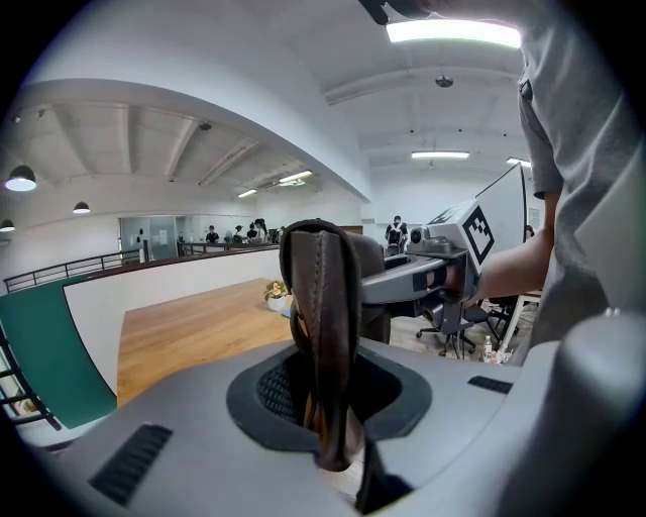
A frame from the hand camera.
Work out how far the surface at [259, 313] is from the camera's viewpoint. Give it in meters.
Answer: It's about 0.670 m away.
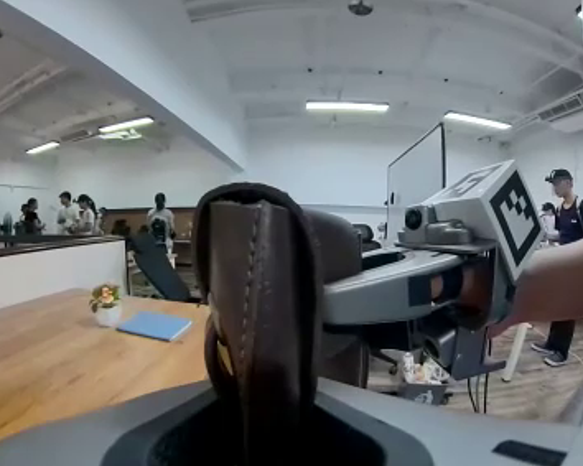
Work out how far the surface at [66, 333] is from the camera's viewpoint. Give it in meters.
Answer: It's about 0.563 m away.
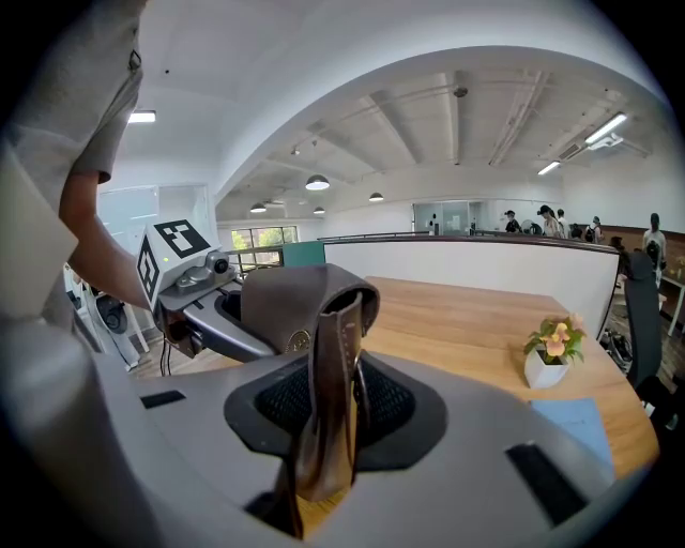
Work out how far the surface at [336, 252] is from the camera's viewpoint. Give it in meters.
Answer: It's about 1.121 m away.
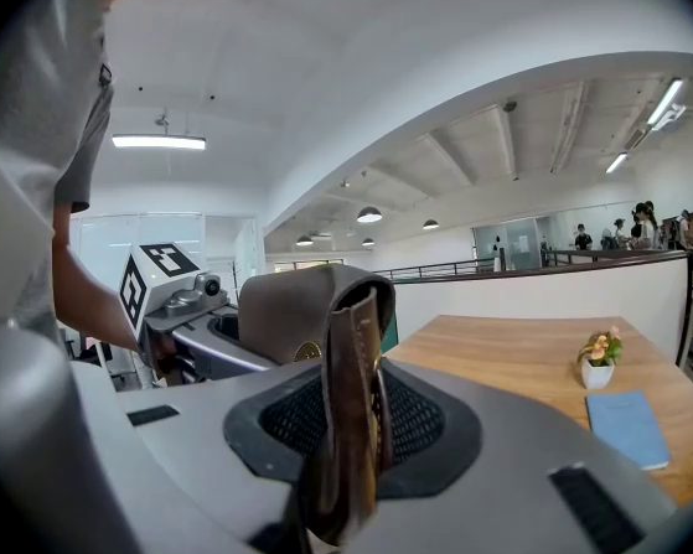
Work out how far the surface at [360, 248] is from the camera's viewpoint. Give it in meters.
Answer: It's about 7.082 m away.
